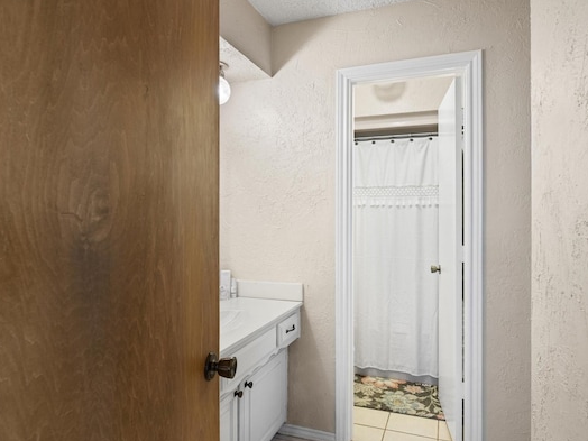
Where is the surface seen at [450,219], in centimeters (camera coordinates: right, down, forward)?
(89, -1, 207)

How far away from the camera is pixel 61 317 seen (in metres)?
0.51

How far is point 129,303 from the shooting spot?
2.05 ft

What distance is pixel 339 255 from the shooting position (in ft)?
6.71

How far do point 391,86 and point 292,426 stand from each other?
238 centimetres

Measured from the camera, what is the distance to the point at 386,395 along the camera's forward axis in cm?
266

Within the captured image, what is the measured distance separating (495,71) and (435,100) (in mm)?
974

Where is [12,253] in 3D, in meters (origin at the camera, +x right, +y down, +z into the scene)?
(-0.32, 0.04, 0.44)

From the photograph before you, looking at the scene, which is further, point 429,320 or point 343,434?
point 429,320

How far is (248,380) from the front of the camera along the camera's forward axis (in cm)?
172

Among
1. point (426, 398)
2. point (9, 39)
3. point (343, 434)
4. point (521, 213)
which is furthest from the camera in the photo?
point (426, 398)

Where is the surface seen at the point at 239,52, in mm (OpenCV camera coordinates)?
(-270, -850, 1915)

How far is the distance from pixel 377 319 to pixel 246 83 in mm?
2000

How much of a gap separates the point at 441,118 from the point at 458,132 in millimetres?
532

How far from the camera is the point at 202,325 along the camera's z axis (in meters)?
0.83

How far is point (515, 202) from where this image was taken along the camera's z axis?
1736 mm

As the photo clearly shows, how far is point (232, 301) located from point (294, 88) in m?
1.28

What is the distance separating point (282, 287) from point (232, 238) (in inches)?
17.2

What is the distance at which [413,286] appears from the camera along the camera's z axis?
2.87 meters

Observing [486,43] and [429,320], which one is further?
[429,320]

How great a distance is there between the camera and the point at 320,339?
6.93 ft

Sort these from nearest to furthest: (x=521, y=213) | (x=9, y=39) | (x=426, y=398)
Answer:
(x=9, y=39) → (x=521, y=213) → (x=426, y=398)

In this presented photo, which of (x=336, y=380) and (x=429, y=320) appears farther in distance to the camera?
(x=429, y=320)
